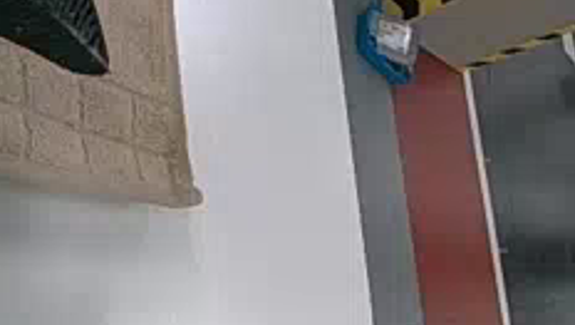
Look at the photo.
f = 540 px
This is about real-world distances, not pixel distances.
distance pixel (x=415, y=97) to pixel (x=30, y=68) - 237.0 centimetres
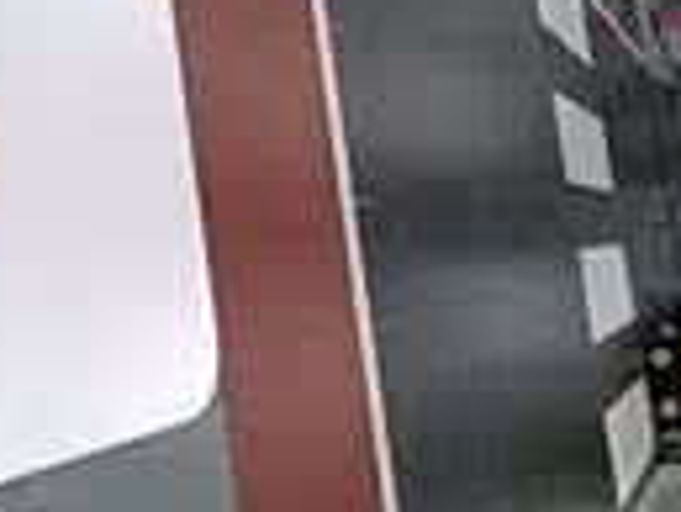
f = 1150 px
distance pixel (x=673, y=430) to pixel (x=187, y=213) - 856.0 centimetres
